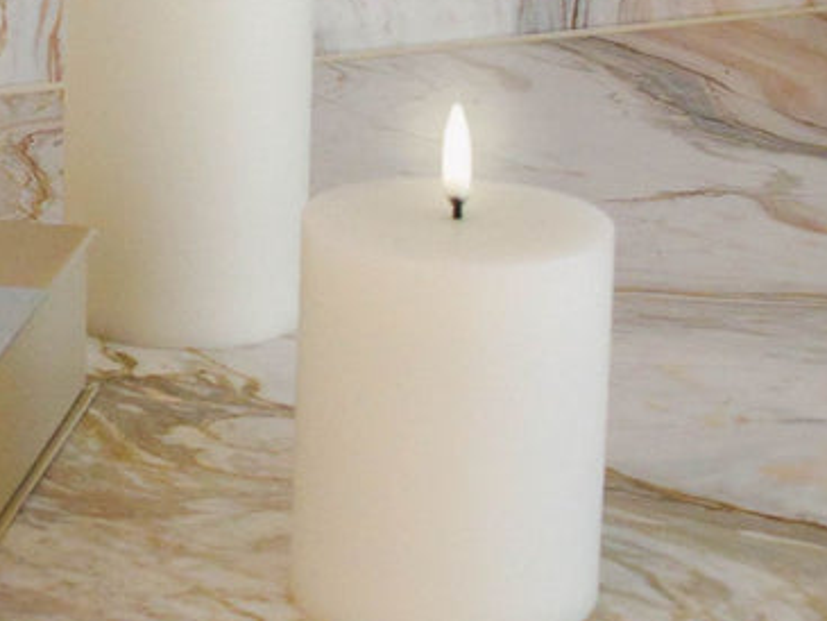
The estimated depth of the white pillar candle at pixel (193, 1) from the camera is 42.6 inches.
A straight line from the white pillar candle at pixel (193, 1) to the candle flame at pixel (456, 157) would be 6.9 inches long.
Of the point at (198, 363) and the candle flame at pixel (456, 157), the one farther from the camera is the point at (198, 363).
